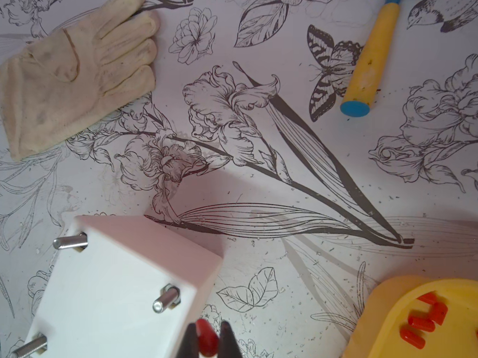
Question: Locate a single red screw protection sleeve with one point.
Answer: column 206, row 339

